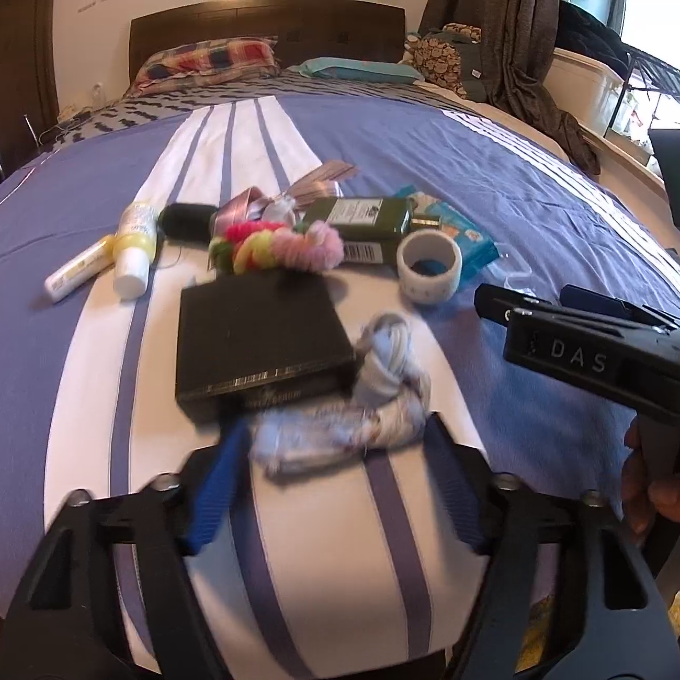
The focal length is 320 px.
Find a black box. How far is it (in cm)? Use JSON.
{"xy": [260, 336], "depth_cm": 12.9}
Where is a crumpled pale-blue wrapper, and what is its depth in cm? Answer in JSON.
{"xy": [337, 418], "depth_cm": 11.3}
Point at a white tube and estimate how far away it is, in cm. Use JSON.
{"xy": [76, 267], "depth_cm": 16.5}
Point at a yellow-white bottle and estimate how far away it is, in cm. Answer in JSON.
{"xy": [136, 250], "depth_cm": 16.7}
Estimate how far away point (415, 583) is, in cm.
8.9
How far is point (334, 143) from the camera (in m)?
0.354
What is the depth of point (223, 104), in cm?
58.1
